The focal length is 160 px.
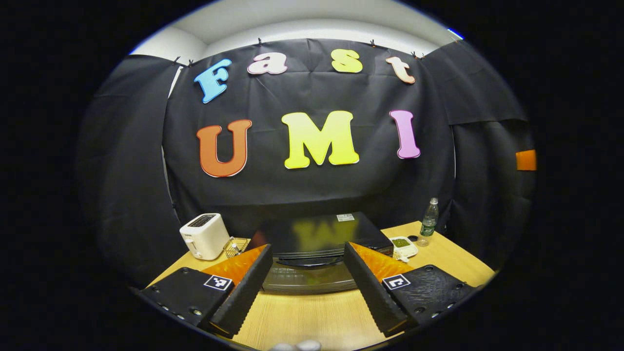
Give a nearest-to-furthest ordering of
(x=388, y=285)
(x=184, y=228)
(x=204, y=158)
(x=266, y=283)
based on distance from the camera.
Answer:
(x=388, y=285) → (x=266, y=283) → (x=184, y=228) → (x=204, y=158)

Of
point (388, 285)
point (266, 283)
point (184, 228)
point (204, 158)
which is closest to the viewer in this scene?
point (388, 285)

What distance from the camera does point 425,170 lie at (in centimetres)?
66.8

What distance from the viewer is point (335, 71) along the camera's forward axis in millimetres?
601

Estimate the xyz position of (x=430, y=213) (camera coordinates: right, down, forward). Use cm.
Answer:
(39.7, 13.0, 39.0)

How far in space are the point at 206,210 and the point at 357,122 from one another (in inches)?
33.99

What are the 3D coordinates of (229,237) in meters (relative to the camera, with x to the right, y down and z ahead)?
(-0.364, 0.297, 0.589)

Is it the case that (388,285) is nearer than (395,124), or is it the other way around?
(388,285)

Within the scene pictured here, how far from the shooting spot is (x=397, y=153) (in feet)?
2.12

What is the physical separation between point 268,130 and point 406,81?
32.57 inches

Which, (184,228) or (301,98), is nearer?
(184,228)

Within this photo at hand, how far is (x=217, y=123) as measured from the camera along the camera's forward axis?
0.61m

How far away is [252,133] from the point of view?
24.50 inches

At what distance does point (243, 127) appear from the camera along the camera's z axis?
0.61m

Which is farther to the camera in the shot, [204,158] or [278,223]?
[204,158]

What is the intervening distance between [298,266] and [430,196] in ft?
2.77

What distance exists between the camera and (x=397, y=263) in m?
0.09

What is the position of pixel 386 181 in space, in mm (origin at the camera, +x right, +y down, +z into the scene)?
(352, 13, 659)

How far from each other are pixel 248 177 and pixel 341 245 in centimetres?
50.6

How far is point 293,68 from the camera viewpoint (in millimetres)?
586

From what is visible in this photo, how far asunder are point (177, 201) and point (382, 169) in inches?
42.65

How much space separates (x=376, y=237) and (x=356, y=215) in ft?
0.42

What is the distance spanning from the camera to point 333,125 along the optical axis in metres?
0.64
